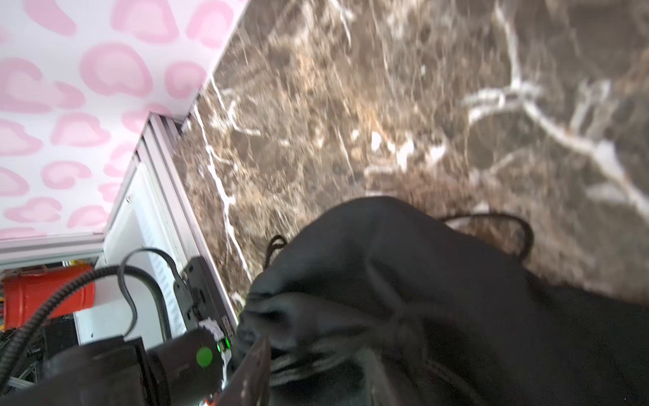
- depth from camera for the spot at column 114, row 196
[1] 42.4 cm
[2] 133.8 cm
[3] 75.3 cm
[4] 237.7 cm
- 1
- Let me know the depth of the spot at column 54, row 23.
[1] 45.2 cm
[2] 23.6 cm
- 2
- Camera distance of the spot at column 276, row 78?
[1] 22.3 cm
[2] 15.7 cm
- 1
